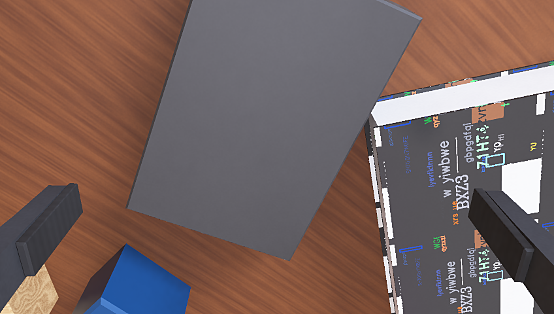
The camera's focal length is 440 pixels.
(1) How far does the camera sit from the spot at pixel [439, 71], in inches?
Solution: 6.2in from the camera.
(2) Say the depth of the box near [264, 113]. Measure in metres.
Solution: I'd estimate 0.142m.
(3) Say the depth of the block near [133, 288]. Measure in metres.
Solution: That's 0.176m.
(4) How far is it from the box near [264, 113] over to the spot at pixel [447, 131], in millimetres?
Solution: ~58mm
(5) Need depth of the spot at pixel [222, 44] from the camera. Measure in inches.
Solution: Around 5.2in.
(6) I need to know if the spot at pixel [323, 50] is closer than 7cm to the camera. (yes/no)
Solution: No.
